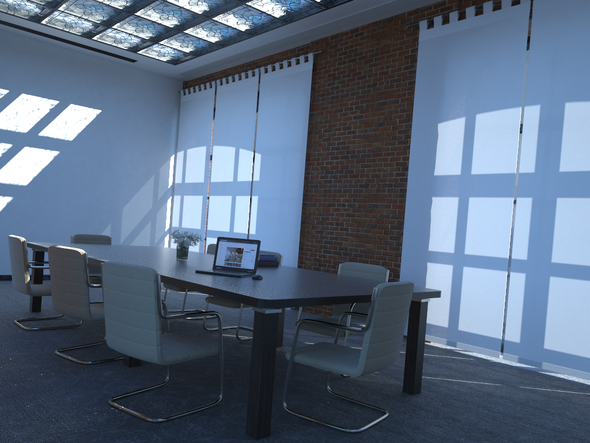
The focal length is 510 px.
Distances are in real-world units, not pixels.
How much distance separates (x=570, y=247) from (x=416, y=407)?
7.74ft

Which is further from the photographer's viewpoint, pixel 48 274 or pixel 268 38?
pixel 48 274

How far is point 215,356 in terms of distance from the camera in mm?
4625

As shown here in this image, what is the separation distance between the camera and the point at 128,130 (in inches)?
379

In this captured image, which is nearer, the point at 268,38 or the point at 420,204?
the point at 420,204

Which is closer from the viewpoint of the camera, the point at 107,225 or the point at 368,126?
the point at 368,126

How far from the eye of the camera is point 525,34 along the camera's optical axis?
17.0 feet

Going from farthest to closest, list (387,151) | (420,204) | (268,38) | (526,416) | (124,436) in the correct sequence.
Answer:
(268,38) > (387,151) > (420,204) > (526,416) > (124,436)

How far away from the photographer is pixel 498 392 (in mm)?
4158

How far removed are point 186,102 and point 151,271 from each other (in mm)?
7831

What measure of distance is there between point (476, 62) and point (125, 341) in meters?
4.66

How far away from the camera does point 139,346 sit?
9.87ft

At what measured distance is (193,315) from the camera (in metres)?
3.12

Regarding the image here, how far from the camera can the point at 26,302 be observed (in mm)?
6566

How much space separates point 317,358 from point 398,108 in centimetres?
413

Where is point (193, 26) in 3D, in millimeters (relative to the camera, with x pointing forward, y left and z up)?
(7394, 1473, 3111)

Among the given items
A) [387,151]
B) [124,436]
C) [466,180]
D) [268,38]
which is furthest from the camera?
[268,38]

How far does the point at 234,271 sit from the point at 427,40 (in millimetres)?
3859

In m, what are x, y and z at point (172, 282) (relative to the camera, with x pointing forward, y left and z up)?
(3.45, 0.83, -0.27)

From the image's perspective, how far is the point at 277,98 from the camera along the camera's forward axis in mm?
8008

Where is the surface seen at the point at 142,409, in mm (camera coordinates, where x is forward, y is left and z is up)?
(3213, 959, -1052)

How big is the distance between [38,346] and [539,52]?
18.0 ft

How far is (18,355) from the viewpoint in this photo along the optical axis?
4178 millimetres
